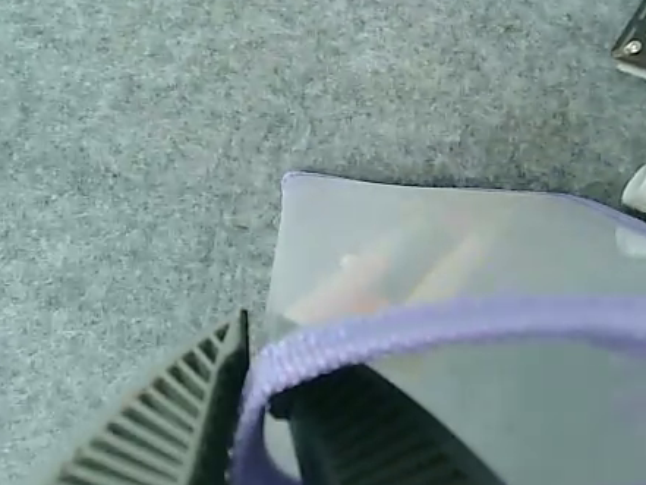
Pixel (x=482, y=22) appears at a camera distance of 31.6 cm.
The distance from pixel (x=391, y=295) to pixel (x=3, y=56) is 21.5 cm.
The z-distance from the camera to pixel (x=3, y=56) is 31.0 cm.
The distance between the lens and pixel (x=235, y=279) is 29.3 cm.
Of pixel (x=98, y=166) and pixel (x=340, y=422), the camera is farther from pixel (x=98, y=166).
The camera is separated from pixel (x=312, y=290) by 28.4 cm.
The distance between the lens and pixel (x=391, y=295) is 26.7 cm.
